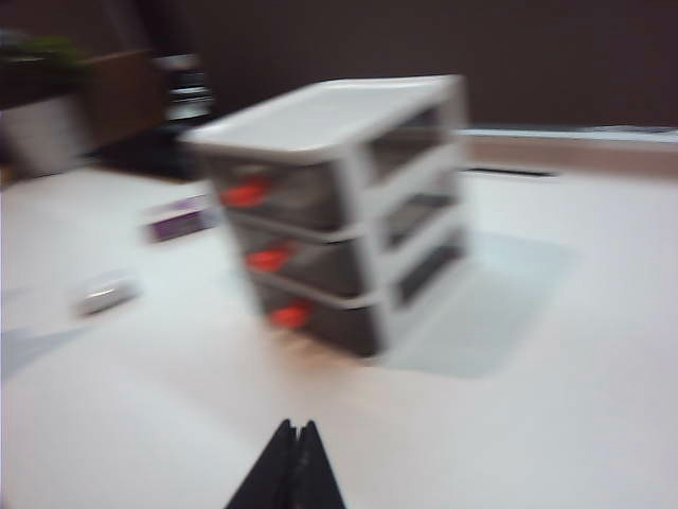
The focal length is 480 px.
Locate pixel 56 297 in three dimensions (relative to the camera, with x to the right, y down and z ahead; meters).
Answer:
(-0.296, 0.045, 0.498)

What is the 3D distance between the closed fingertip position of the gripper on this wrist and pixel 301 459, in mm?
7

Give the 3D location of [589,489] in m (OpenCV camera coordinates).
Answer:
(0.116, 0.112, 0.230)

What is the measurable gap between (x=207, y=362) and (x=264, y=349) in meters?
0.04

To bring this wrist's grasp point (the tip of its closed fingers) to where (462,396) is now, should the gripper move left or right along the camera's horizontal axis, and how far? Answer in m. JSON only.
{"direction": "right", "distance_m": 0.080}

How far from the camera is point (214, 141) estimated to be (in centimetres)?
30.7

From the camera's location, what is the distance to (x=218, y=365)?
1.176 feet

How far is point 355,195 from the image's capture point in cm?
27.2

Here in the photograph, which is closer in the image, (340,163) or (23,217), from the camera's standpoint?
(340,163)

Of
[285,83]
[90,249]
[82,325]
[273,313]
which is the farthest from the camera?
[285,83]

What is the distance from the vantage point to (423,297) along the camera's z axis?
367mm

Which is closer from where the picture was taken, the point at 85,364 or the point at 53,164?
the point at 85,364

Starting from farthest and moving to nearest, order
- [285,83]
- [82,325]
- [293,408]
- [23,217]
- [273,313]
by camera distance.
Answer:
1. [285,83]
2. [23,217]
3. [82,325]
4. [273,313]
5. [293,408]

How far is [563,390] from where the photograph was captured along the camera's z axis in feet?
0.93

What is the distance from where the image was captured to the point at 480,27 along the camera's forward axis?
2.057 feet

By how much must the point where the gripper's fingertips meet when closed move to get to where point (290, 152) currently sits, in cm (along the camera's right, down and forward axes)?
(-2.0, -9.2, 16.5)

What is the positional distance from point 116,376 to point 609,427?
0.33m

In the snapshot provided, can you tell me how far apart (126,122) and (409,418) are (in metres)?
1.02

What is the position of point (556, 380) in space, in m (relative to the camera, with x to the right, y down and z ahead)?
(0.128, 0.077, 0.293)

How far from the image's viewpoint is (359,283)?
0.30 metres

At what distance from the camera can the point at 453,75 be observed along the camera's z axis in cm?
68.6

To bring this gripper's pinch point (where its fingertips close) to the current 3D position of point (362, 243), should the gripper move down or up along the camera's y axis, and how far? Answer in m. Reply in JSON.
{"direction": "up", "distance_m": 0.043}

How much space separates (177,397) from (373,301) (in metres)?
0.15

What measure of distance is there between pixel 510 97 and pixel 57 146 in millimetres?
824

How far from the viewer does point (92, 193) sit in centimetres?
79.3

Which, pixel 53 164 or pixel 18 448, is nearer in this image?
pixel 18 448

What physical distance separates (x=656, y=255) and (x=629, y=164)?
0.20 m
